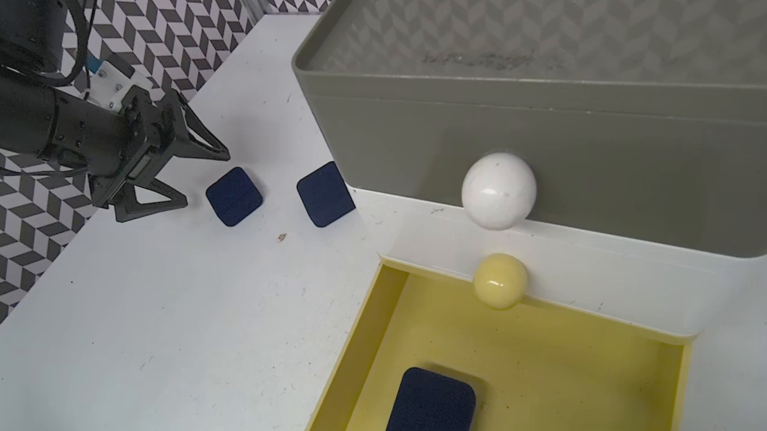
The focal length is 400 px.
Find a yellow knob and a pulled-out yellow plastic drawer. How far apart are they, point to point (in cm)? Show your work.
Yellow knob: pixel (499, 276), depth ≈ 20.9 cm
Pulled-out yellow plastic drawer: pixel (575, 378), depth ≈ 27.6 cm
Offset across the image ≈ 10.2 cm
Depth offset = 27.6 − 20.9 = 6.7 cm
Distance = √(offset across the image² + depth offset²) = √(10.2² + 6.7²) = 12.2 cm
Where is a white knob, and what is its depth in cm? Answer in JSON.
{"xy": [499, 186], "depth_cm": 15.2}
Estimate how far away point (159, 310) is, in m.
0.435
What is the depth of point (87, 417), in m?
0.394
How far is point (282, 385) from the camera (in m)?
0.346
